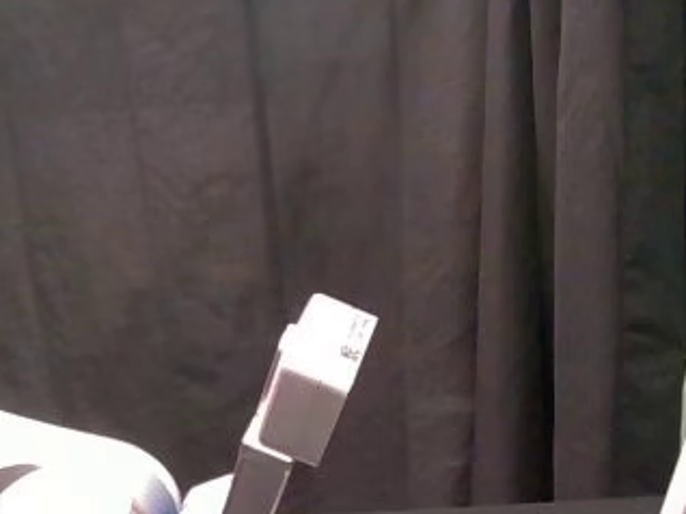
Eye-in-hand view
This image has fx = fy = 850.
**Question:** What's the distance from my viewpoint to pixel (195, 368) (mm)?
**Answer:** It's 1250 millimetres away.

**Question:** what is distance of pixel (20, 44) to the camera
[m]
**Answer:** Close to 1.228 metres.

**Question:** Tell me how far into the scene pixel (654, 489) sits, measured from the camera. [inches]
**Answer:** Pixel (654, 489) sits about 34.2 inches away.

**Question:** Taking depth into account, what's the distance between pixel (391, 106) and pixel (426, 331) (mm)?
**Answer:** ~300 millimetres

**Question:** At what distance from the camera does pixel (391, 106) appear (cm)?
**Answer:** Estimated at 114.5 centimetres.

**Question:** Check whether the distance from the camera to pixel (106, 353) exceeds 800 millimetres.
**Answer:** yes

